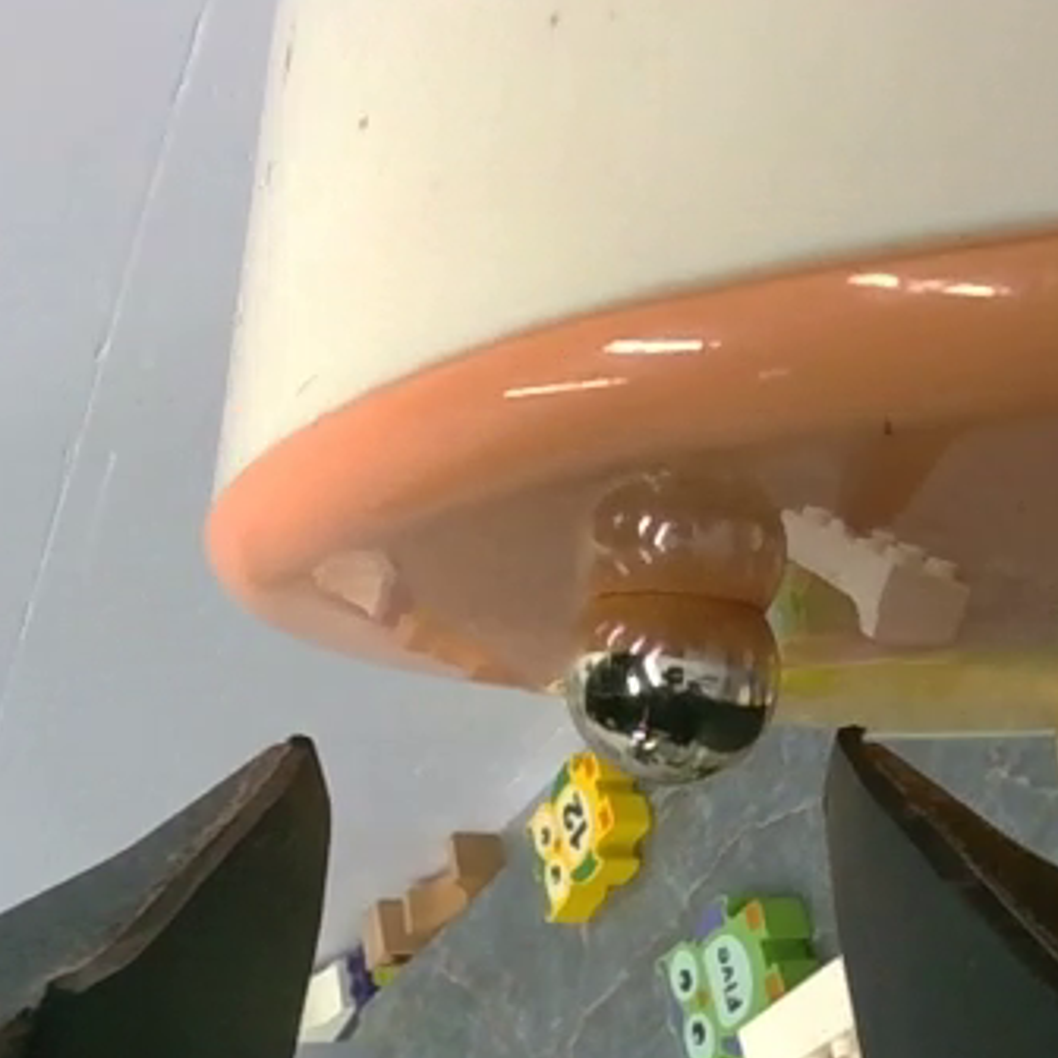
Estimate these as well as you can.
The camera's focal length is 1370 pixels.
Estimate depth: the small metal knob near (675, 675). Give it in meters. roughly 0.137 m
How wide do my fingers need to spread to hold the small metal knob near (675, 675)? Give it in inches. roughly 0.9 in
